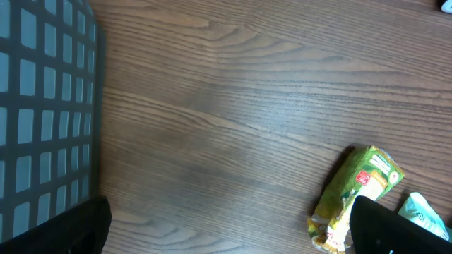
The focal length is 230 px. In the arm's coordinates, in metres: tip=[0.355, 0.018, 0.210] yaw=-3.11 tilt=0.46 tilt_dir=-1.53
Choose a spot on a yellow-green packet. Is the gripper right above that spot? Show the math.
Yellow-green packet: pixel (369, 173)
Going straight down, the gripper lands at: (226, 152)
Error right in the picture ≈ 0.165 m
Error up in the picture ≈ -0.017 m
Picture right, in the arm's axes = (cos(yaw), sin(yaw)) = (cos(-3.11), sin(-3.11)) = (-1.000, -0.032)
Picture up, in the arm's axes = (-sin(yaw), cos(yaw)) = (0.032, -1.000)
Move = error right · picture right + error up · picture up = 0.165 · (-1.000, -0.032) + (-0.017) · (0.032, -1.000) = (-0.166, 0.012) m
New position = tip + move = (0.355, 0.018) + (-0.166, 0.012) = (0.189, 0.030) m
Length of the move = √((-0.166)² + 0.012²) = 0.166 m
Lined up (within 0.02 m)? 0.166 ≥ 0.02, so no
